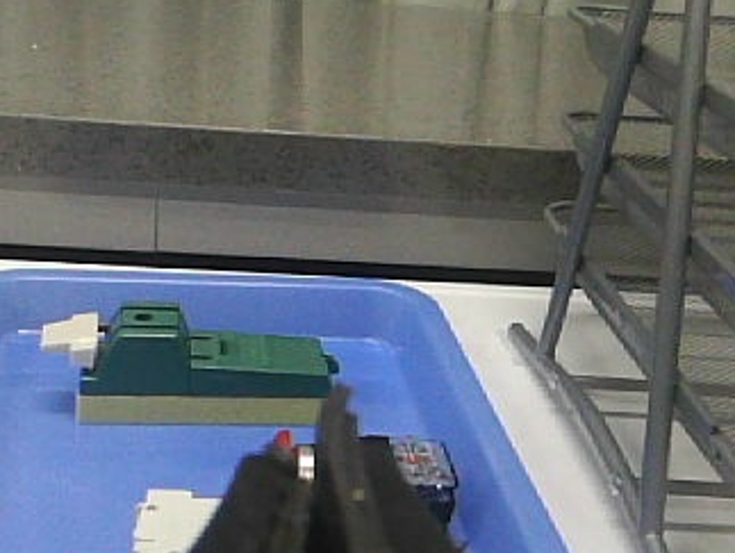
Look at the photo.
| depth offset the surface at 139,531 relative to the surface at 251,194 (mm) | -324 |
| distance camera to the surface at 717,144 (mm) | 444 |
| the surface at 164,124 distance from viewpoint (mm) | 693 |
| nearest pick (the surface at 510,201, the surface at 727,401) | surface at 727,401 |
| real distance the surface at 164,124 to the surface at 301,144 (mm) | 87 |
